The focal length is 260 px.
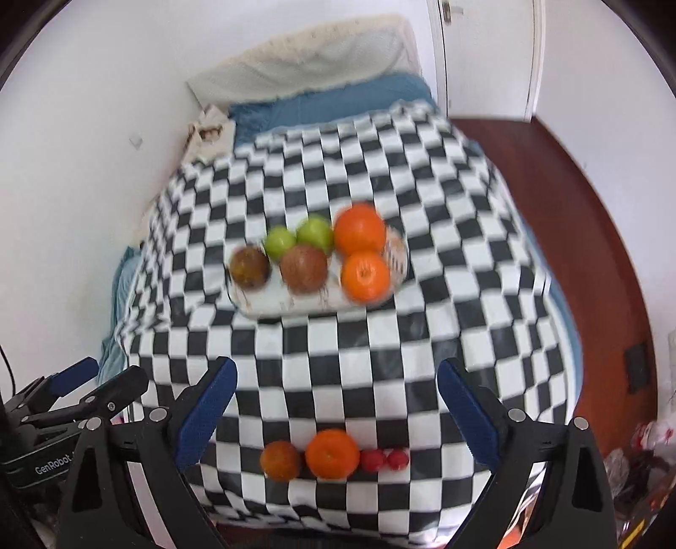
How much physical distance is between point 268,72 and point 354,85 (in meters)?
0.586

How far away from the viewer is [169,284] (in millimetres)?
412

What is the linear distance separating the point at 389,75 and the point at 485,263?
1635mm

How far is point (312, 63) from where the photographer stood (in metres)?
1.209

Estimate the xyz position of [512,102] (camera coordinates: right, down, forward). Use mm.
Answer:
(1465, -1518, 1361)

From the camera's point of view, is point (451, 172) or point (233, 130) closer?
point (451, 172)

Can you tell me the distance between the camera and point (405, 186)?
1.336 feet

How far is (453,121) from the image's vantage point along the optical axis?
1.585 metres

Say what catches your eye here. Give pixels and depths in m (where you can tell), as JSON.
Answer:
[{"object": "oval white plate", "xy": [271, 306], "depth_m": 0.371}, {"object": "white door", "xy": [486, 55]}]

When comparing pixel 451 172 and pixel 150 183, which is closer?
pixel 451 172

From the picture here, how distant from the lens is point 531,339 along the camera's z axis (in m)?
0.277

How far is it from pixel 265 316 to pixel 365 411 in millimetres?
184

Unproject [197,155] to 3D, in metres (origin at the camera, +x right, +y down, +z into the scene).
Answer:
(-0.793, -0.753, 1.203)

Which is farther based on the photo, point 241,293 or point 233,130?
point 233,130

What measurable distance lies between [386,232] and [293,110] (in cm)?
136.7

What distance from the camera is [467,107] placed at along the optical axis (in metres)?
1.518

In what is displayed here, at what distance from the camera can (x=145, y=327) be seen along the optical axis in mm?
375

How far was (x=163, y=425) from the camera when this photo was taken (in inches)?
2.38
